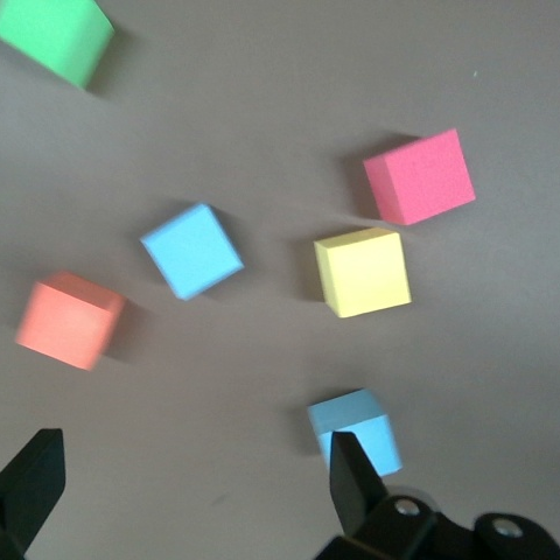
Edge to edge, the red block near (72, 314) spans 7.5 centimetres.
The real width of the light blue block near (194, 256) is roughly 6.3 centimetres.
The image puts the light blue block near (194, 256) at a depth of 38.1 centimetres.
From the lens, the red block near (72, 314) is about 39.3 centimetres away.
